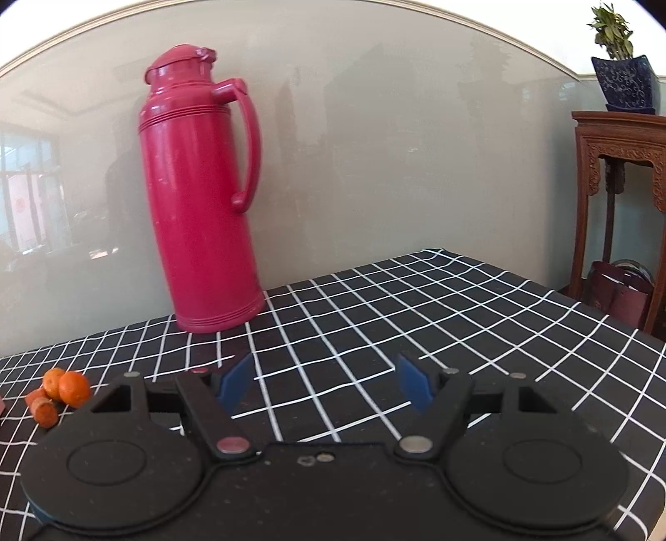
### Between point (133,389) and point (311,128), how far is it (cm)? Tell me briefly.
Straight-line distance, point (311,128) to point (133,389): 47.9 cm.

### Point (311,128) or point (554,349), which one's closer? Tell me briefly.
Point (554,349) and point (311,128) differ in depth, and the closer of them is point (554,349).

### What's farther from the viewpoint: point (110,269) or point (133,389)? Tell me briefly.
Out of point (110,269) and point (133,389), the one further from the camera is point (110,269).

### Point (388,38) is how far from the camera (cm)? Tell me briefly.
Relative to the camera, point (388,38) sits at a depth of 44.7 cm.

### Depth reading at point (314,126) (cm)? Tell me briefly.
Point (314,126) has a depth from the camera of 46.0 cm.

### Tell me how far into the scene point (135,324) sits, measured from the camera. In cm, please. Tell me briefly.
Looking through the camera, point (135,324) is about 41.4 cm away.

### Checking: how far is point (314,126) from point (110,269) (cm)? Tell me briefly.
In the real scene, point (314,126) and point (110,269) are separated by 40.5 cm, point to point.

